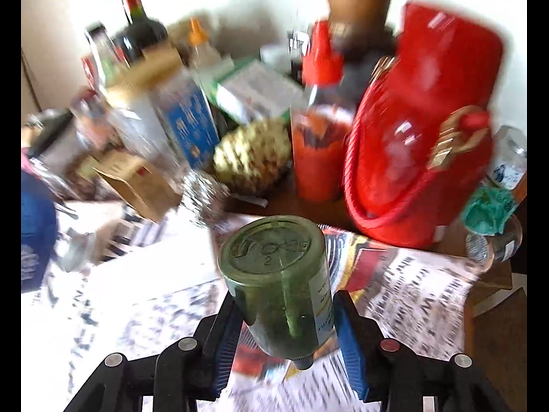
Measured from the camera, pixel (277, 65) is thirty-five centimetres away.
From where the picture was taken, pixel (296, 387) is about sixteen centimetres away.
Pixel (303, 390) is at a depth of sixteen centimetres.
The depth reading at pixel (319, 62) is nineteen centimetres.
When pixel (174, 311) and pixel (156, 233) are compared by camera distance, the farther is pixel (156, 233).
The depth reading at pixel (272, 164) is twenty-seven centimetres.
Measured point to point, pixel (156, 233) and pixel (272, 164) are sixteen centimetres apart.
